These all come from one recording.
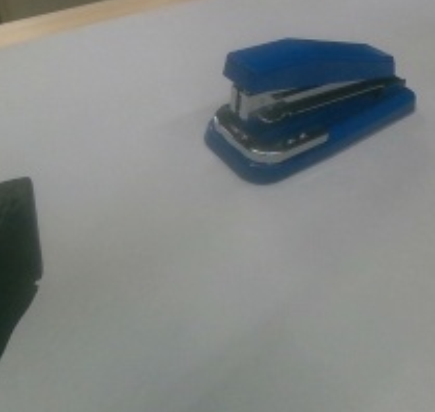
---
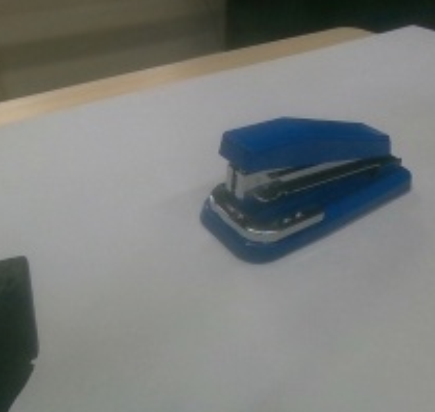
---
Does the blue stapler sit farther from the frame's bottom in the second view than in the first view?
no
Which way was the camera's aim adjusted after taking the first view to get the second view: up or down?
up
